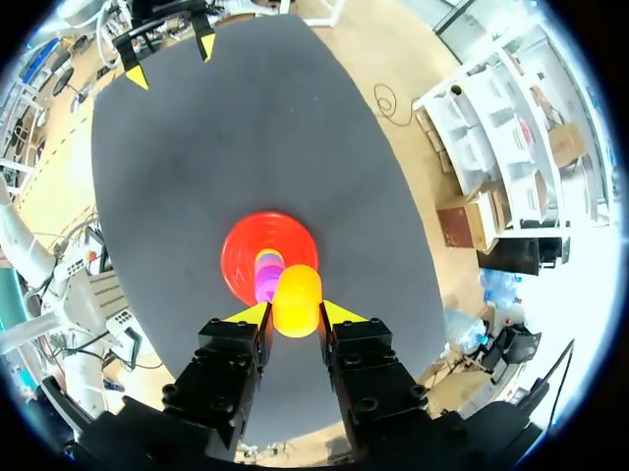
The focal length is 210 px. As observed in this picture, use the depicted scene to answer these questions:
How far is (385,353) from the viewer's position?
7.7 cm

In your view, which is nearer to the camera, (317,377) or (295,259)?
(295,259)

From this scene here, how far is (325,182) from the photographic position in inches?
15.24

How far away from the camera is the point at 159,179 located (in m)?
0.334

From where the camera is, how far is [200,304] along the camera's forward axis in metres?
0.348

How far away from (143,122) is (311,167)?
1.325ft

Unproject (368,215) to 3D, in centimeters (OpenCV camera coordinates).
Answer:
(12.9, -2.8, 40.0)

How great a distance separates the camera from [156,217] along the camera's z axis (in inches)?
13.13

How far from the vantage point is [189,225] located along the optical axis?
346 millimetres

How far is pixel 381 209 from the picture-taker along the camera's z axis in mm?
405

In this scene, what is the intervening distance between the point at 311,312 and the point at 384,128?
1.405 metres

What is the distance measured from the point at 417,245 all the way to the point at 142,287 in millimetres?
608

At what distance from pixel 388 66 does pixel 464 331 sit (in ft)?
6.870

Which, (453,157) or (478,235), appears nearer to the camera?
(478,235)

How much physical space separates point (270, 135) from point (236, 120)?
0.081 metres

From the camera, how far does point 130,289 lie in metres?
0.319

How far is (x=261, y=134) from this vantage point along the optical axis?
36.8 centimetres

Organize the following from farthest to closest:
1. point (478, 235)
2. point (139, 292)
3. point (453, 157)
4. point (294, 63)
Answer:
point (453, 157), point (478, 235), point (294, 63), point (139, 292)

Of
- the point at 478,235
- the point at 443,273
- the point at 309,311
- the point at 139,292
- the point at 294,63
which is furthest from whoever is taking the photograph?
the point at 443,273

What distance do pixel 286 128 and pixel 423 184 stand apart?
1225 mm

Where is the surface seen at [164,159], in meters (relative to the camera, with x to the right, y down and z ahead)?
(-0.280, -0.142, 0.336)

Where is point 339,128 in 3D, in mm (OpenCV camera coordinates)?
(76, -211, 391)

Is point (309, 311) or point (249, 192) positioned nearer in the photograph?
point (309, 311)
